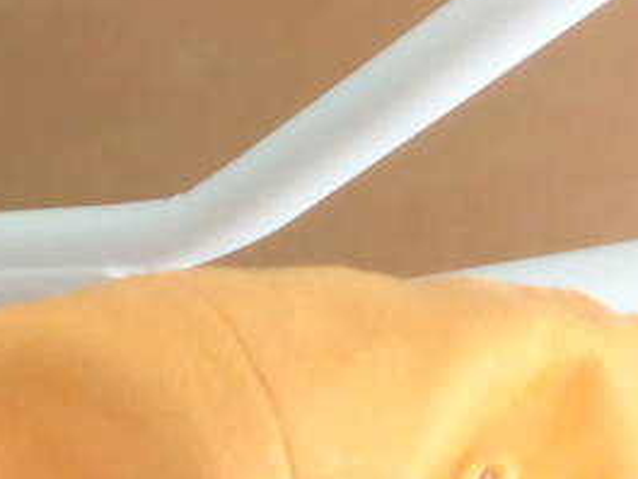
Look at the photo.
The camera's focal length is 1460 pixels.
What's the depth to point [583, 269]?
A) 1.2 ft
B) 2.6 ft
A
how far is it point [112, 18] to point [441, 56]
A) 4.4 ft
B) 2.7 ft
A
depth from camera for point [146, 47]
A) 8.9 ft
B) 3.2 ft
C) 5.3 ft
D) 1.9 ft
C
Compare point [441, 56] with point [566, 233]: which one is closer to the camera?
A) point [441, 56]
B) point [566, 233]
A
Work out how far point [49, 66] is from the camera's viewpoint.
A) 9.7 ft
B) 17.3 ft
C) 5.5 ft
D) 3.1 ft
C
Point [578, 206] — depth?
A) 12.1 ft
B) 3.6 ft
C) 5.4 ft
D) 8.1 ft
C
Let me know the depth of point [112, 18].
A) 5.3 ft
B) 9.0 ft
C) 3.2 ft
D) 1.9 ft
A
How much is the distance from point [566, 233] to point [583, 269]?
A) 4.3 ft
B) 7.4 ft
A
